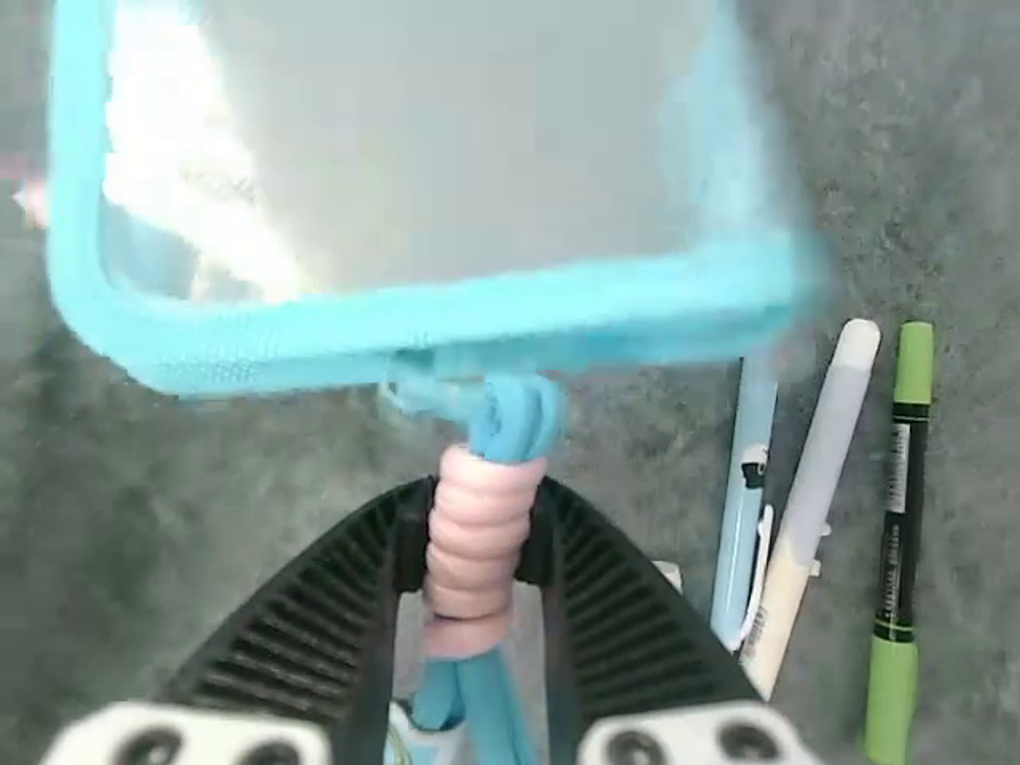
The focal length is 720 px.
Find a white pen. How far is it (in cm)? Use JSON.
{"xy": [826, 445], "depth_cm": 22.5}
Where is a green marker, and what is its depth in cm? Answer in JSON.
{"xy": [894, 649], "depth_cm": 22.5}
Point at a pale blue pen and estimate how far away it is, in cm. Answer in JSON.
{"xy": [745, 518], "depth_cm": 22.6}
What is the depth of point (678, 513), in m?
0.23
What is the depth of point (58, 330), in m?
0.23
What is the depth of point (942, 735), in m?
0.24
